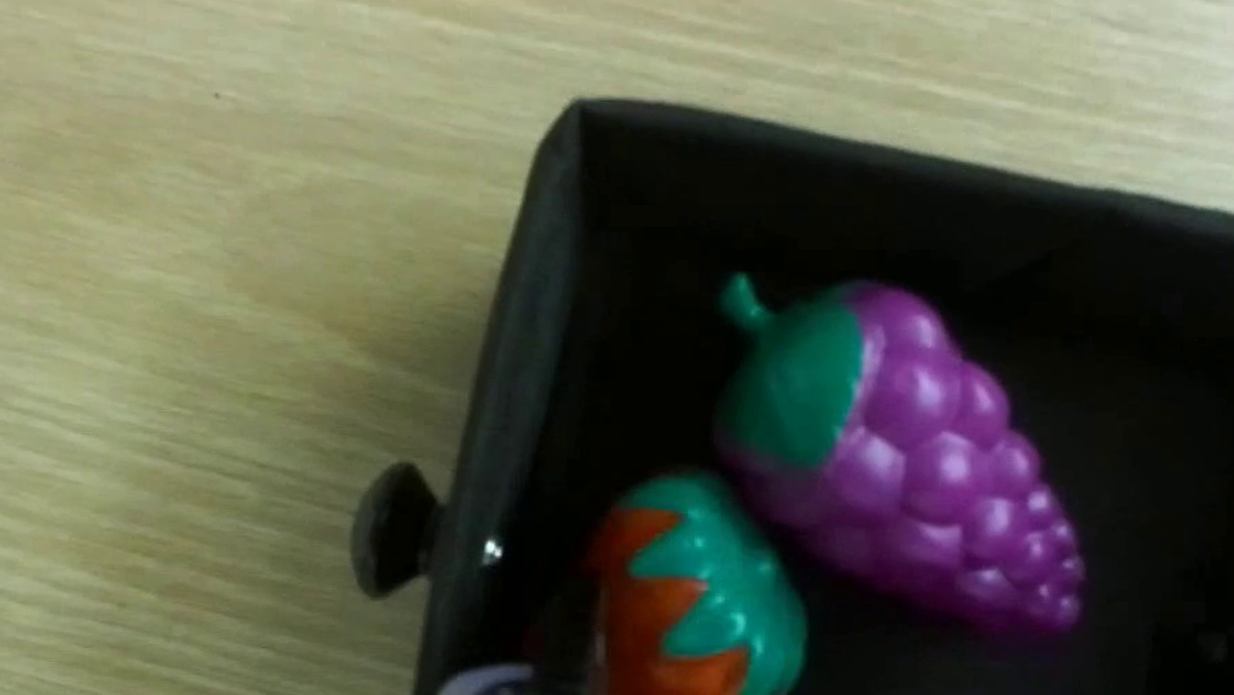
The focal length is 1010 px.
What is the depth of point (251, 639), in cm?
20.7
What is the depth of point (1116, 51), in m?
0.209
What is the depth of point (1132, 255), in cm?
15.4
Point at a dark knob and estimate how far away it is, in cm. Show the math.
Pixel: (396, 512)
Edge pixels: (374, 597), (414, 467)
Span in the image = √((414 − 374)² + (597 − 467)²) = 136 px
Actual span ≈ 2.5 cm
Distance = focal length × actual span / span in the image = 1010 × 2.5 / 136 = 18.6 cm
